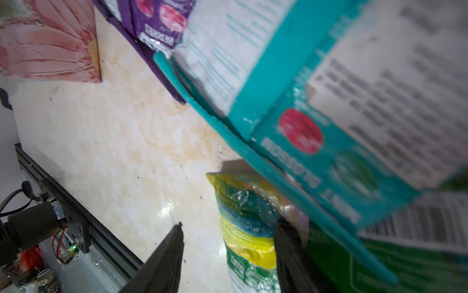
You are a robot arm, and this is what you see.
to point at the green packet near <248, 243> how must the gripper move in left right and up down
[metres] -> Right 0.014 metres, then down 0.014 metres
